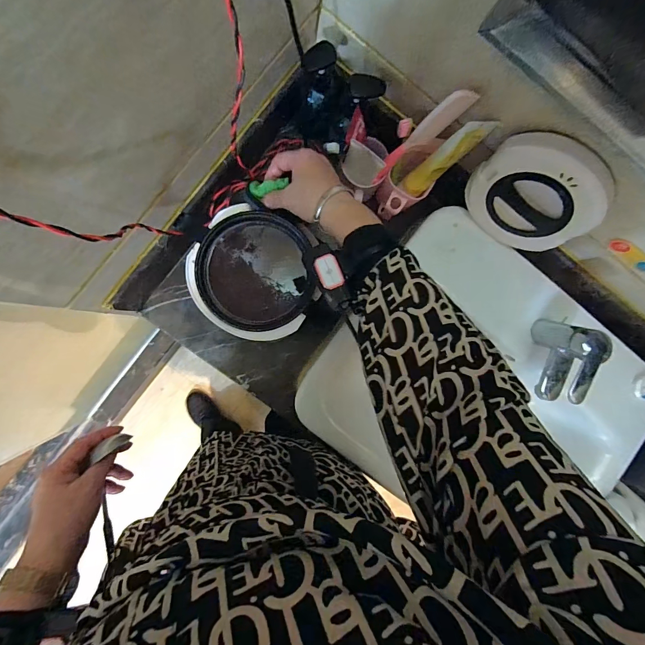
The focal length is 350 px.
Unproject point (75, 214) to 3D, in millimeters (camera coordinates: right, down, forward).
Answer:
(-242, -106, 347)

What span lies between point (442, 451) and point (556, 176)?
38.7 centimetres

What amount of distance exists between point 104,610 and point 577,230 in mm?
637

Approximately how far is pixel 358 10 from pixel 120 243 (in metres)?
0.43

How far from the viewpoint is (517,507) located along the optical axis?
197 millimetres

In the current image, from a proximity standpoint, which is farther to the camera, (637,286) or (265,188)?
(637,286)

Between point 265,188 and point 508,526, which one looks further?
point 265,188

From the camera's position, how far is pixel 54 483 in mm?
364

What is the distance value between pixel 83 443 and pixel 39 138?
1.019 ft

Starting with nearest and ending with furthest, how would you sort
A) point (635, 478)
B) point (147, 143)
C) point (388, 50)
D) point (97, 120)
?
1. point (97, 120)
2. point (147, 143)
3. point (388, 50)
4. point (635, 478)

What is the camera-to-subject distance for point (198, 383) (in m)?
1.27

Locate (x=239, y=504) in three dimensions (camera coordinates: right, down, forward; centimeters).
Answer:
(-7.2, 15.7, 30.6)

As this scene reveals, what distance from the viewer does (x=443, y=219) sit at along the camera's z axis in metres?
0.57

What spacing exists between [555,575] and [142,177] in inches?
19.02

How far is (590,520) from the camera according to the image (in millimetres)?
184

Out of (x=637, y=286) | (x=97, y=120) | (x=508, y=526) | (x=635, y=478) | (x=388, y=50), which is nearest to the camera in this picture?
(x=508, y=526)

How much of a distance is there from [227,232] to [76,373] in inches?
51.54

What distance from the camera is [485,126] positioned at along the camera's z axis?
0.48m

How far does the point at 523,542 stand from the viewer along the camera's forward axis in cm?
18.4

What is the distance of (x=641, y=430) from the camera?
60.3cm

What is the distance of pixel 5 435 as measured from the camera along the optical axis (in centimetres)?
133.5

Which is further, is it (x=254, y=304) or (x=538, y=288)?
(x=538, y=288)

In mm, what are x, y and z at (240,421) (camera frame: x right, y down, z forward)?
(-296, 354, 1270)
